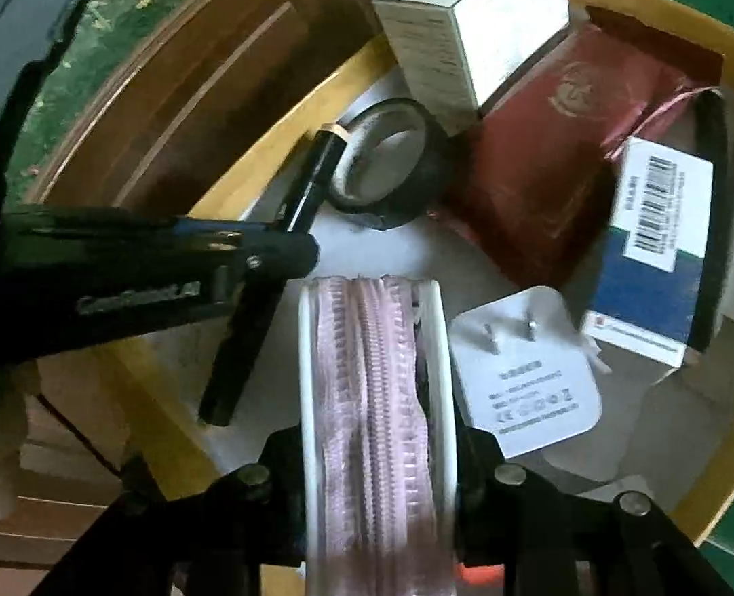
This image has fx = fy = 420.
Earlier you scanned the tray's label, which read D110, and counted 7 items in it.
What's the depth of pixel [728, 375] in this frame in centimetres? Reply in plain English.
I'd say 10.6 centimetres.
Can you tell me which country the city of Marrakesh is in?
Morocco
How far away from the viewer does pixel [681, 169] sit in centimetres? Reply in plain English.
About 10.7 centimetres from the camera.
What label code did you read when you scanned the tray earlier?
The label code was D110.
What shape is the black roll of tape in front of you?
It is a round ring with an open middle.
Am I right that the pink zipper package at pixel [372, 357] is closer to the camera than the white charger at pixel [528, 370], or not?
Yes
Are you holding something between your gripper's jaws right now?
Yes, you are.
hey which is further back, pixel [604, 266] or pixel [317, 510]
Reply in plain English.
Pixel [604, 266] is deeper.
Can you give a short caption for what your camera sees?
A gripper holds a pink zippered item over a tray of small objects, including a charger, a roll of tape and boxes.
